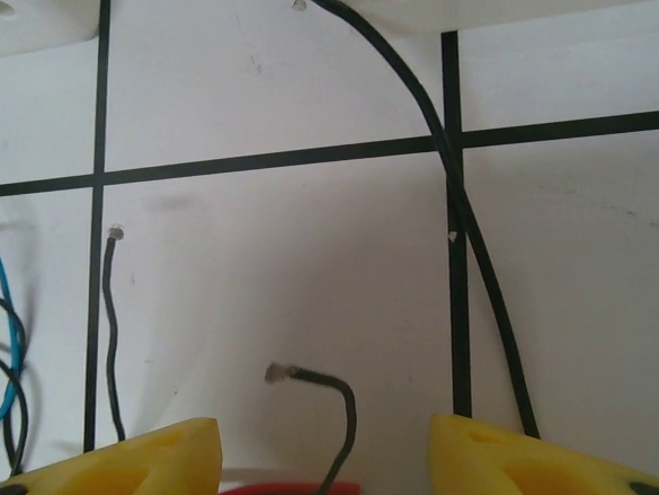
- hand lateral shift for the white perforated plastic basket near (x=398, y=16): Right: 1.6 centimetres
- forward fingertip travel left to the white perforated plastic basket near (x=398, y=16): 4.5 centimetres
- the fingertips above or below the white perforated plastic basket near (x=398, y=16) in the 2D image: Below
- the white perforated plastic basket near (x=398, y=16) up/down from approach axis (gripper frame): Up: 8.0 centimetres
